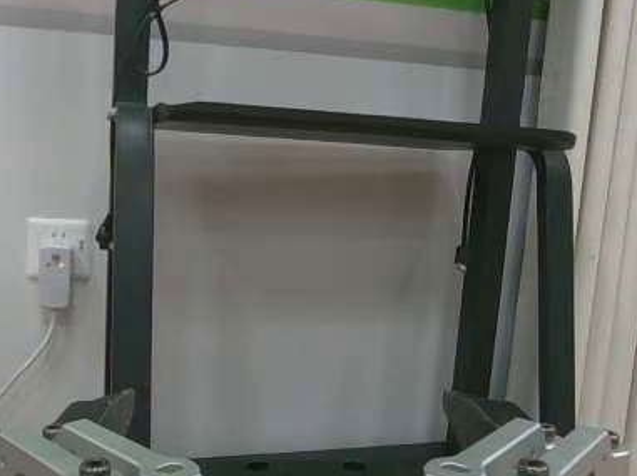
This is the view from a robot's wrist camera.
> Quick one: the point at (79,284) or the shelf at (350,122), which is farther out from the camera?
the point at (79,284)
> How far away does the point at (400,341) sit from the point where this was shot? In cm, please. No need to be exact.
approx. 107 cm
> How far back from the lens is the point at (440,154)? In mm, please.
approx. 1053 mm
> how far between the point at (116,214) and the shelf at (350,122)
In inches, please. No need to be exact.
approx. 10 in
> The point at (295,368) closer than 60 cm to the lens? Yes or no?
no
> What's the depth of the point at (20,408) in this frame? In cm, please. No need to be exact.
approx. 90 cm
